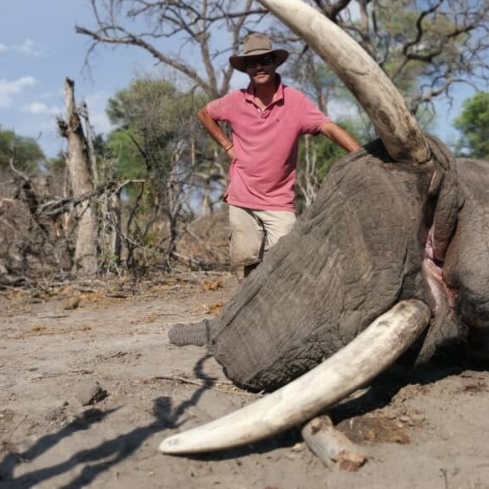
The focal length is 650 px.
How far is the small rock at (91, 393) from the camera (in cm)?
299.0
